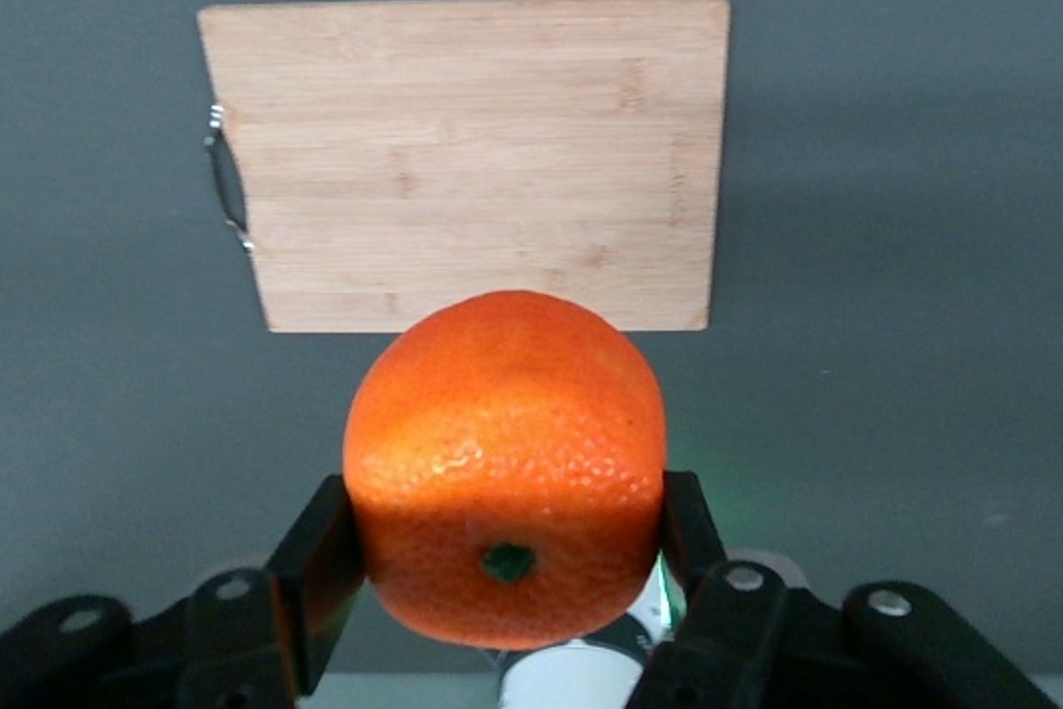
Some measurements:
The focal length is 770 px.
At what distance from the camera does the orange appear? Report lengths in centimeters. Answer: 13.3
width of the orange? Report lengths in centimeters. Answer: 6.0
